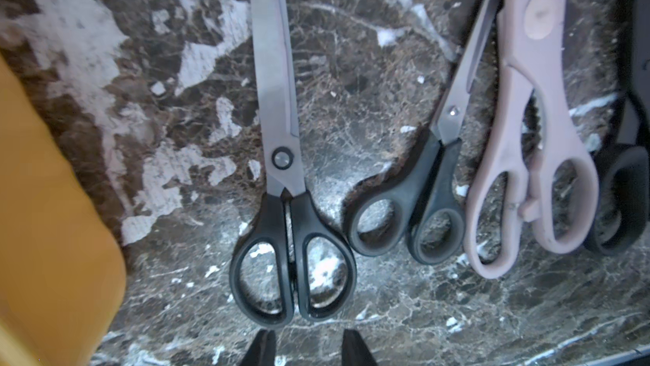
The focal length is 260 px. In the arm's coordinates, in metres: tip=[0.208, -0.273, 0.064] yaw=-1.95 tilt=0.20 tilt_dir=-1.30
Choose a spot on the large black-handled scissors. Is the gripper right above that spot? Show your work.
Large black-handled scissors: pixel (282, 157)
Spot straight below the gripper: (296, 272)
Error right in the picture ≈ -0.005 m
Error up in the picture ≈ 0.056 m
Picture right, in the arm's axes = (cos(yaw), sin(yaw)) = (cos(-1.95), sin(-1.95)) = (-0.370, -0.929)
Picture up, in the arm's axes = (-sin(yaw), cos(yaw)) = (0.929, -0.370)
Move = error right × picture right + error up × picture up = -0.005 × (-0.370, -0.929) + 0.056 × (0.929, -0.370) = (0.054, -0.016) m
Target = tip + move = (0.208, -0.273) + (0.054, -0.016) = (0.262, -0.289) m
Distance to move = √(0.054² + (-0.016)²) = 0.056 m
Lined up (within 0.02 m)? 0.056 ≥ 0.02, so no
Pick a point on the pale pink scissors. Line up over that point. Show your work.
Pale pink scissors: pixel (559, 131)
Spot straight below the gripper: (296, 272)
Error right in the picture ≈ 0.127 m
Error up in the picture ≈ 0.064 m
Picture right, in the arm's axes = (cos(yaw), sin(yaw)) = (cos(-1.95), sin(-1.95)) = (-0.370, -0.929)
Picture up, in the arm's axes = (-sin(yaw), cos(yaw)) = (0.929, -0.370)
Move = error right × picture right + error up × picture up = 0.127 × (-0.370, -0.929) + 0.064 × (0.929, -0.370) = (0.012, -0.142) m
Target = tip + move = (0.208, -0.273) + (0.012, -0.142) = (0.220, -0.415) m
Distance to move = √(0.012² + (-0.142)²) = 0.143 m
Lined up before the move (within 0.02 m)? 0.143 ≥ 0.02, so no
